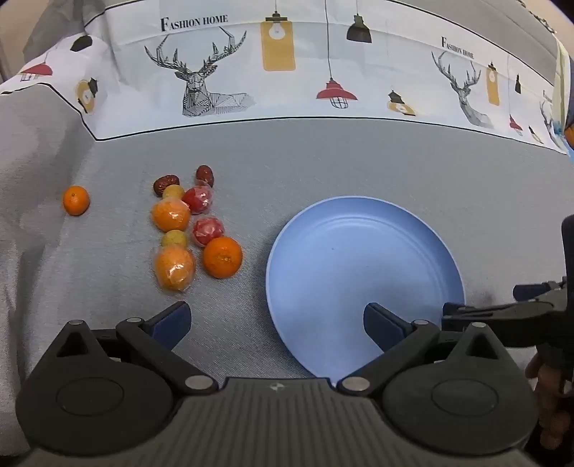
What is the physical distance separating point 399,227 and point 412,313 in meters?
0.10

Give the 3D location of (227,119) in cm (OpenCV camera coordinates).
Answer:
(-8.2, -19.0, 38.5)

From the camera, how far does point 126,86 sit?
0.39m

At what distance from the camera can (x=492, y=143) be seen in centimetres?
43.9

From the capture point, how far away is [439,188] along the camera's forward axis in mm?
334

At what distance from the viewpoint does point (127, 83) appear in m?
0.39

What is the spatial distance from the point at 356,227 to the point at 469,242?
16.6 centimetres

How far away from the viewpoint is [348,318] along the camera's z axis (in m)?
0.23

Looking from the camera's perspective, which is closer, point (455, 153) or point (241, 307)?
point (241, 307)

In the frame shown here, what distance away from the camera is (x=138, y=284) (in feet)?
0.77

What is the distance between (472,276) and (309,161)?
0.842ft

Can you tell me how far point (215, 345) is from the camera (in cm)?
21.0

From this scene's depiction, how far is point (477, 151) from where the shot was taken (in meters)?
0.41

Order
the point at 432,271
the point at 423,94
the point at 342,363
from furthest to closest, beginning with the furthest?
the point at 423,94, the point at 432,271, the point at 342,363

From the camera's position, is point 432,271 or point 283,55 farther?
point 283,55

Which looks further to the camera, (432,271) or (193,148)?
(193,148)

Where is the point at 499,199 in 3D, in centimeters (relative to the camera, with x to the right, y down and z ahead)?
(37.5, -7.1, 33.7)

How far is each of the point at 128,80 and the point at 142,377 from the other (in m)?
0.54

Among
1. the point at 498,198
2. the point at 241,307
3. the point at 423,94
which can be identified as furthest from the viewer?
the point at 423,94

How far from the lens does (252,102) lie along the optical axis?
41.2 centimetres

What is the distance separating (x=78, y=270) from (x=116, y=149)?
203 mm

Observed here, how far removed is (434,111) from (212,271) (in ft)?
1.81

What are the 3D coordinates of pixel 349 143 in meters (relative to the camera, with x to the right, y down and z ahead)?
(0.105, -0.144, 0.371)
